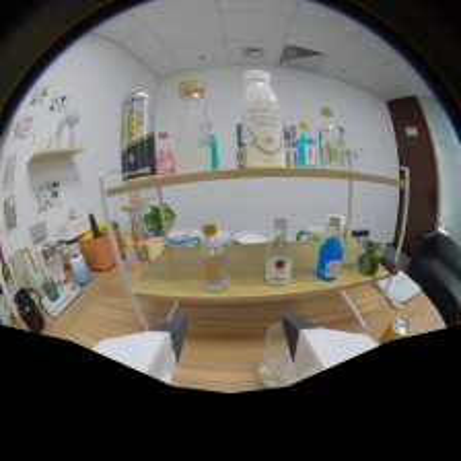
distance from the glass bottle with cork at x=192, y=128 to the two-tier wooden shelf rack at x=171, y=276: 24 centimeters
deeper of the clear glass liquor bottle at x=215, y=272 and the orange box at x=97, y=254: the orange box
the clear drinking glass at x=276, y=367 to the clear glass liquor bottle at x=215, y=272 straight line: 16 centimeters
